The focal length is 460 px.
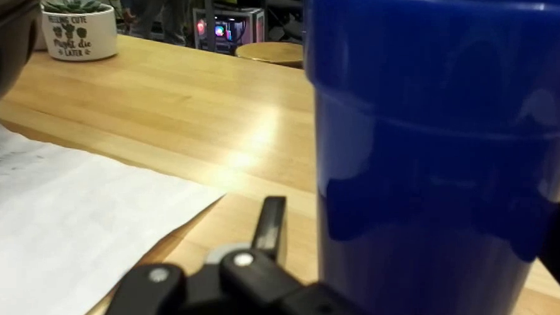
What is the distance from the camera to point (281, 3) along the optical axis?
4.611m

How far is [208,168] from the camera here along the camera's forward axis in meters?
0.353

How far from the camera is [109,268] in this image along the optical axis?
245mm

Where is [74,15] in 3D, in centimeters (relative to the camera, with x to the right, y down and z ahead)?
(-25.0, -17.4, 59.8)

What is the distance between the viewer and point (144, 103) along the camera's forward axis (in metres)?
0.481

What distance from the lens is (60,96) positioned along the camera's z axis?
19.66 inches

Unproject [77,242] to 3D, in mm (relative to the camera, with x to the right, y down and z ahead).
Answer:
(-109, 47, 264)

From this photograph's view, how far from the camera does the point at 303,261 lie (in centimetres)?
25.4

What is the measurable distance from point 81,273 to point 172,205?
0.235 feet

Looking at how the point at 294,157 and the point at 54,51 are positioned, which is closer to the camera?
the point at 294,157

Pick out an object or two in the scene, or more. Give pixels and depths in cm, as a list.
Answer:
- white paper (83,237): 26.9 cm
- tabletop (190,93): 51.2 cm

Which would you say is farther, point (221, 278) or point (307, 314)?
point (221, 278)

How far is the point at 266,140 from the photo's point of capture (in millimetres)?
400

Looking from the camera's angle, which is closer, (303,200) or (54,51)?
(303,200)

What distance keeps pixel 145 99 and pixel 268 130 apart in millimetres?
147

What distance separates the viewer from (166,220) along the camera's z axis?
285mm

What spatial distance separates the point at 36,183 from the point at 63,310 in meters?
0.131

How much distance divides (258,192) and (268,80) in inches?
10.53
